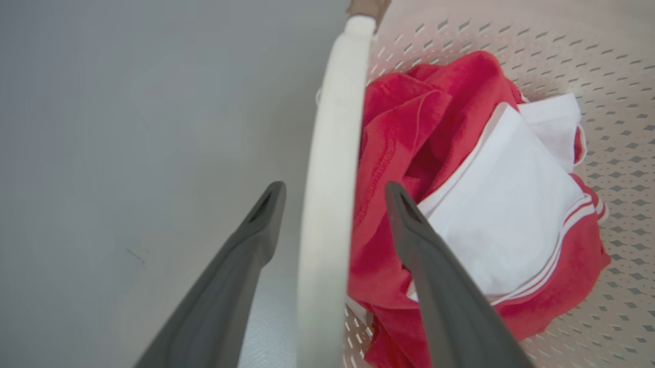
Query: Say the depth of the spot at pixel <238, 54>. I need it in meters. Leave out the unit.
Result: 0.202
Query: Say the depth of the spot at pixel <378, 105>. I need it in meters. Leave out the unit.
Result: 0.134
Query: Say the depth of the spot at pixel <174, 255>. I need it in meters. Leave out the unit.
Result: 0.190
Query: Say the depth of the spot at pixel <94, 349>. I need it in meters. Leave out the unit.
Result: 0.178
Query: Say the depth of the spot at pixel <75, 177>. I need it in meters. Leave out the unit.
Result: 0.183
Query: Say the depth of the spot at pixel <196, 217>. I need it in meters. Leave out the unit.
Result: 0.193
